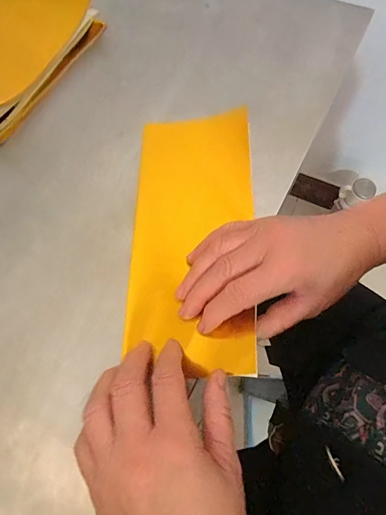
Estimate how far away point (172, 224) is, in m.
0.298
